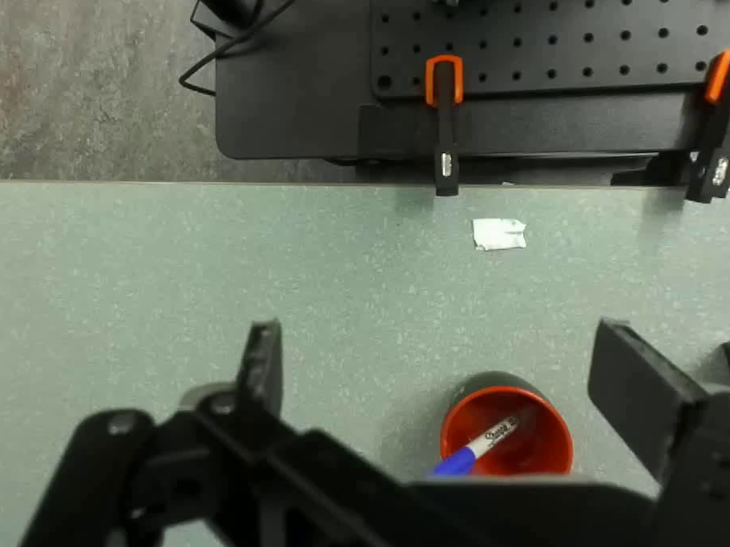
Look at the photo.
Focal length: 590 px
The camera sees the point at (380, 330) at a depth of 0.52 m.
The camera sees the point at (688, 505) at a depth of 0.08 m.
The camera sees the point at (627, 422) at a depth of 0.15 m.
The camera sees the point at (371, 428) at a depth of 0.53 m.
